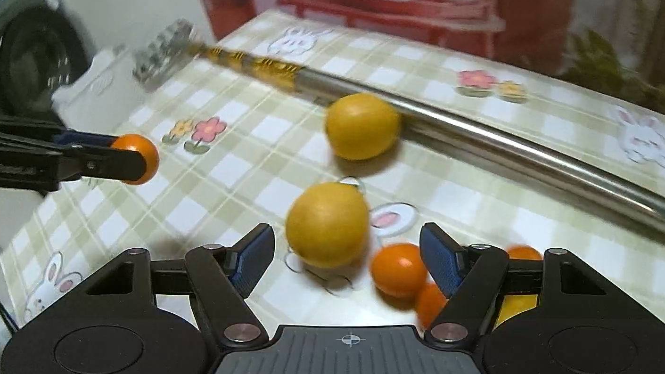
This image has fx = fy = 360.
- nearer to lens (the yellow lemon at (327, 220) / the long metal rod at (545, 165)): the yellow lemon
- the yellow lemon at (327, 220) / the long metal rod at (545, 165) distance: 0.173 meters
